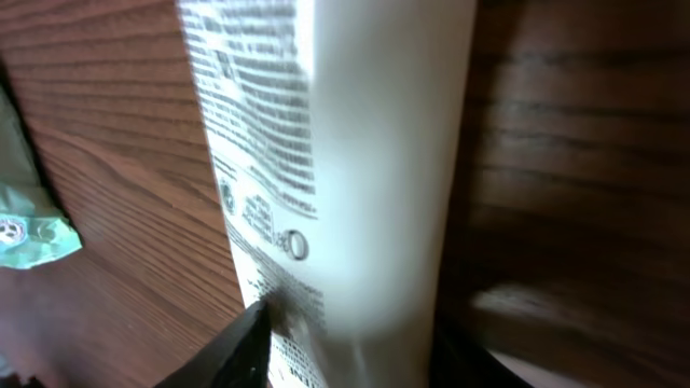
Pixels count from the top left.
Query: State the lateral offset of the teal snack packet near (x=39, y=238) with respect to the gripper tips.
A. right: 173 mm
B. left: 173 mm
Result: B
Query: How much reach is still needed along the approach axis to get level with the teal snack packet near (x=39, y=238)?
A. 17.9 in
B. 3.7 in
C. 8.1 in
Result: B
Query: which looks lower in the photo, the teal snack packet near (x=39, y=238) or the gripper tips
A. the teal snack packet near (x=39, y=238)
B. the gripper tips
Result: B
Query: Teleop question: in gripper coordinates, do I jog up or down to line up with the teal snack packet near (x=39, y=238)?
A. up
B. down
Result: B
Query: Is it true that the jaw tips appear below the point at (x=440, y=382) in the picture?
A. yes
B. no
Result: B
